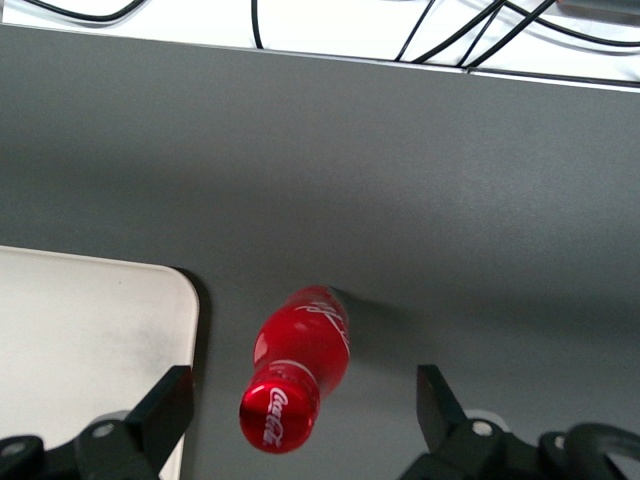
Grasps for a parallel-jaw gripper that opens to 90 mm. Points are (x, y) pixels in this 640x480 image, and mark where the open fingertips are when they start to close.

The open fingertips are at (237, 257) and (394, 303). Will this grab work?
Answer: No

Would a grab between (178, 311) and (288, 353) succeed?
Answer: No

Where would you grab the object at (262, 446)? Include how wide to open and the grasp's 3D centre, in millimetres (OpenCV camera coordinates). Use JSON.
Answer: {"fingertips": [[235, 351], [348, 388]], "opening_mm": 50, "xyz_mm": [-14, 54, 161]}

